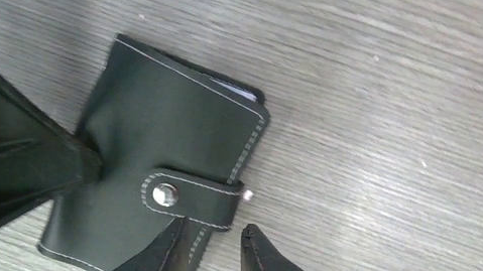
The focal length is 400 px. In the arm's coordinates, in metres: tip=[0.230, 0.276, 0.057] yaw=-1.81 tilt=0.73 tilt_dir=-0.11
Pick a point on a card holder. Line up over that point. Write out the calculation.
Card holder: at (174, 128)
Going straight down, the gripper lands at: (220, 216)
Gap right in the image ≈ -0.020 m
Gap up in the image ≈ 0.037 m
Image right, in the arm's axes = (cos(yaw), sin(yaw)) = (cos(-1.81), sin(-1.81)) = (-0.237, -0.972)
Image up, in the arm's axes = (-sin(yaw), cos(yaw)) = (0.972, -0.237)
Move = gap right × image right + gap up × image up = -0.020 × (-0.237, -0.972) + 0.037 × (0.972, -0.237) = (0.041, 0.011) m
New position = tip + move = (0.230, 0.276) + (0.041, 0.011) = (0.271, 0.287) m
Length of the move = √(0.041² + 0.011²) = 0.042 m
Lined up before the move (within 0.02 m)? 0.042 ≥ 0.02, so no
